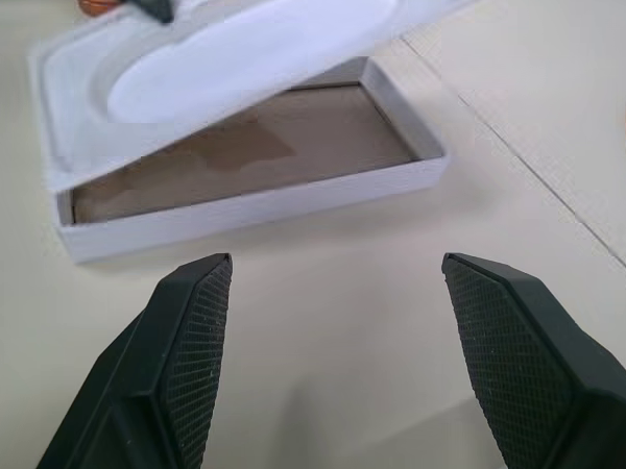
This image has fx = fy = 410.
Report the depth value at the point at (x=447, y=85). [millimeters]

Approximately 306 millimeters.

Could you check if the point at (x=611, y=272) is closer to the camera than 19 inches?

Yes.

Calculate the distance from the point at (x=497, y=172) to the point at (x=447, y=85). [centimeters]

Approximately 9.0 centimeters.

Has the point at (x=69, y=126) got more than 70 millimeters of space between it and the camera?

Yes.

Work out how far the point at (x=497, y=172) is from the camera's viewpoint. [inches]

Approximately 10.0 inches.

